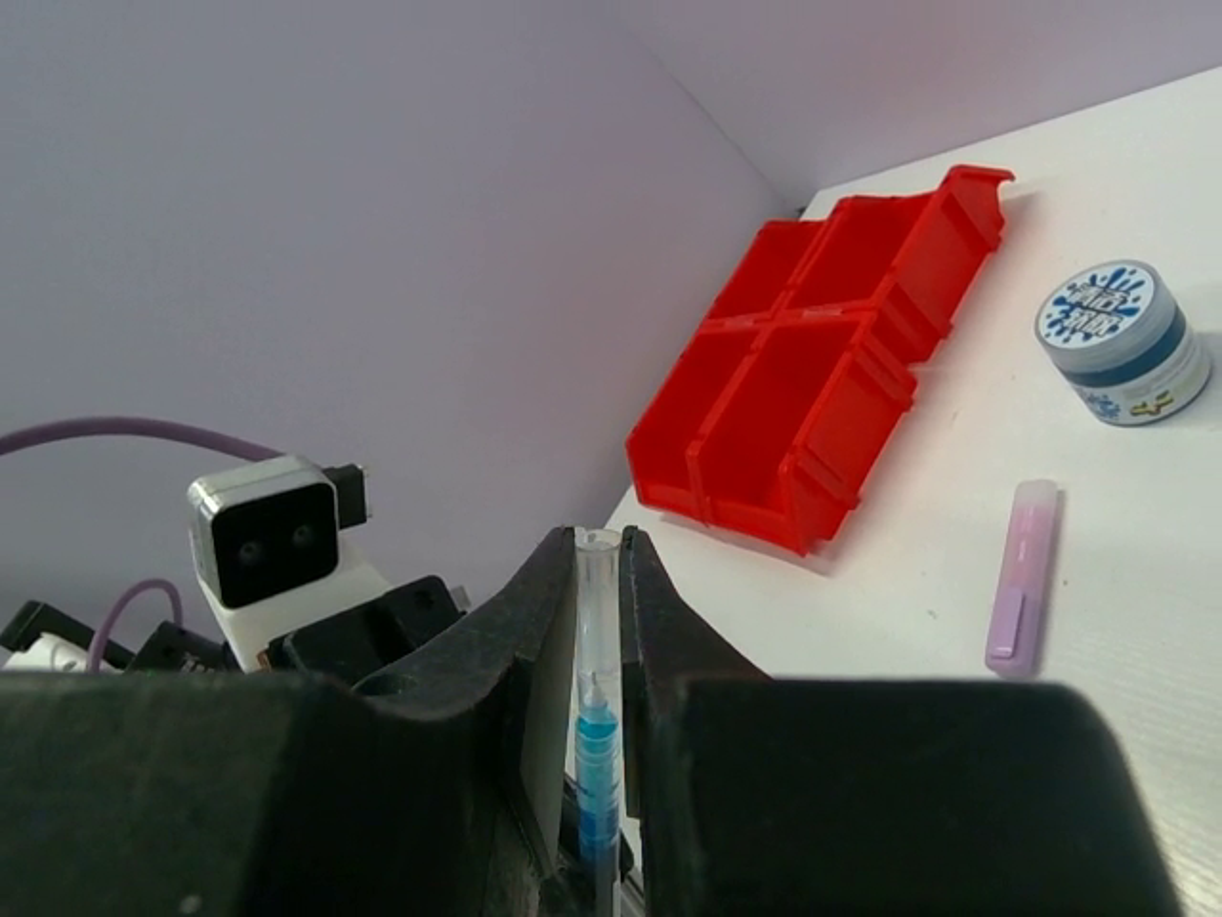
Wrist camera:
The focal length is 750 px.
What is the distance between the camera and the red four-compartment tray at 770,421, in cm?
63.2 centimetres
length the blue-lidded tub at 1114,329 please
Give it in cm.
9.0 centimetres
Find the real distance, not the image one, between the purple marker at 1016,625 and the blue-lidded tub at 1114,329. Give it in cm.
16.1 centimetres
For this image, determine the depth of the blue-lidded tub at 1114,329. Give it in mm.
383 millimetres
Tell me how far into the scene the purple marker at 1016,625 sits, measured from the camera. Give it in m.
0.389 metres
